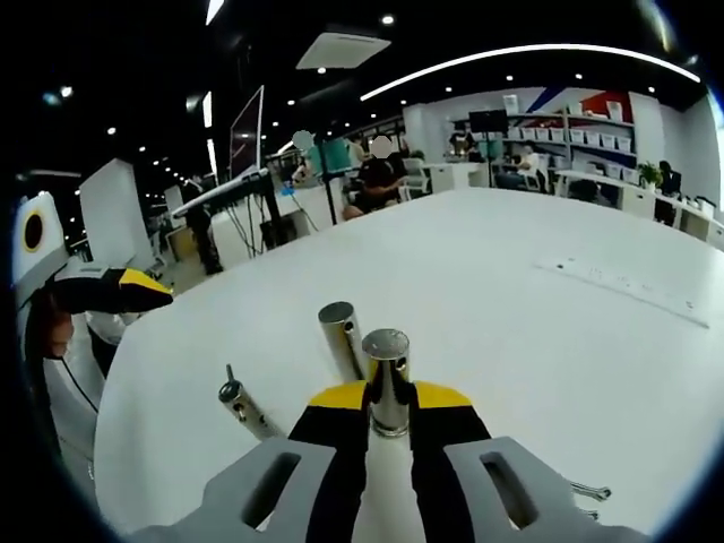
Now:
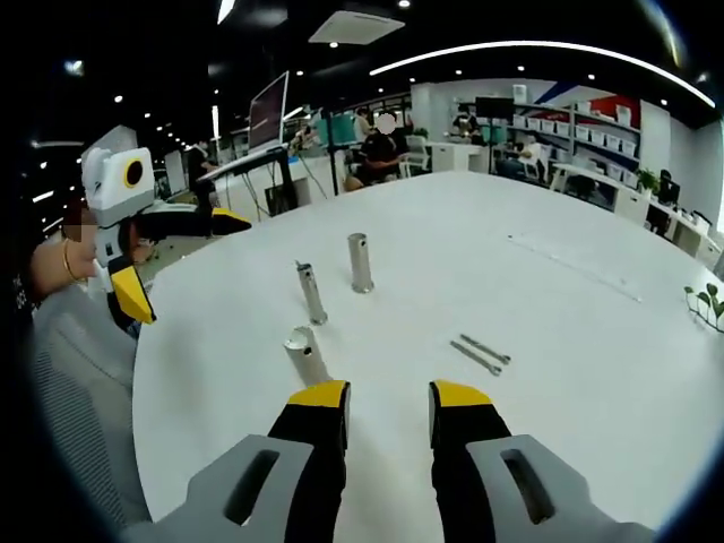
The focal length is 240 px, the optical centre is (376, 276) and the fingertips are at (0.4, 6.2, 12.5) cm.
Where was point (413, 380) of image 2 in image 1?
out of view
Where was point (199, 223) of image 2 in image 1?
[109, 294]
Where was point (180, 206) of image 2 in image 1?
[90, 270]
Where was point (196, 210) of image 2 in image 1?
[103, 277]
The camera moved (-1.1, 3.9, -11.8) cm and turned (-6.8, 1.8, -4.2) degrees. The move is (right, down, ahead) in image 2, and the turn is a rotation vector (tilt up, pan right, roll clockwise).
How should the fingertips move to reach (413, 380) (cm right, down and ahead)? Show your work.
Match in image 1: out of view, so can't triangulate
Depth by eye ≈ 17.2 cm
Right of the camera ≈ 2.8 cm
Down from the camera ≈ 8.0 cm
Offset = (right, down, depth) - fingertips = (2.8, 8.0, 17.2) - (0.4, 6.2, 12.5) = (2.4, 1.8, 4.7) cm
Between the fingers? no
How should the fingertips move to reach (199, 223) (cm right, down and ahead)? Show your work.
Match in image 1: (109, 294)
Lens distortion: too large to triangulate
Depth by eye ≈ 19.6 cm
Right of the camera ≈ -18.5 cm
Down from the camera ≈ -5.6 cm
Offset = (right, down, depth) - fingertips = (-18.5, -5.6, 19.6) - (0.4, 6.2, 12.5) = (-18.9, -11.8, 7.1) cm
Between the fingers? no
